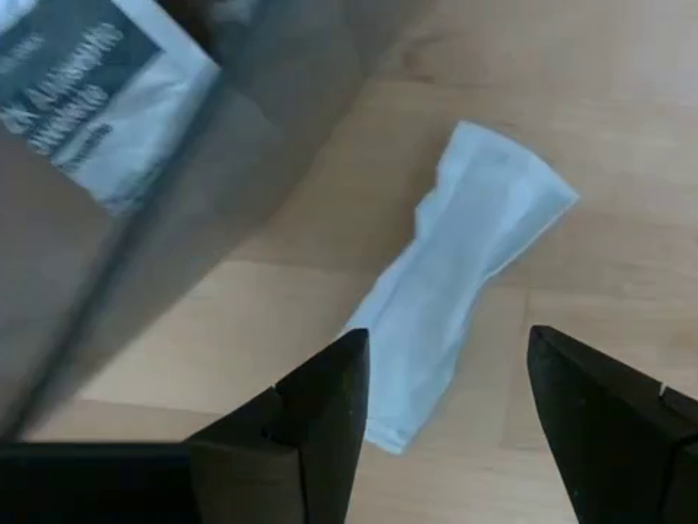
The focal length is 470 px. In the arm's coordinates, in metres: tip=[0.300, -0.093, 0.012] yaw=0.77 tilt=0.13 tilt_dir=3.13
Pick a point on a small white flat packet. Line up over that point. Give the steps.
Small white flat packet: at (460, 297)
Where the gripper would land: (447, 321)
Error right in the image ~ 0.003 m
Error up in the image ~ 0.006 m
Image right, in the arm's axes = (cos(yaw), sin(yaw)) = (cos(0.77), sin(0.77)) = (0.718, 0.696)
Image up, in the arm's axes = (-sin(yaw), cos(yaw)) = (-0.696, 0.718)
Move = error right * image right + error up * image up = 0.003 * (0.718, 0.696) + 0.006 * (-0.696, 0.718) = (-0.002, 0.006) m
New position = tip + move = (0.300, -0.093) + (-0.002, 0.006) = (0.298, -0.087) m
Length of the move = sqrt((-0.002)**2 + 0.006**2) = 0.006 m
Lined up before moving (within 0.02 m)? 0.006 < 0.02, so yes
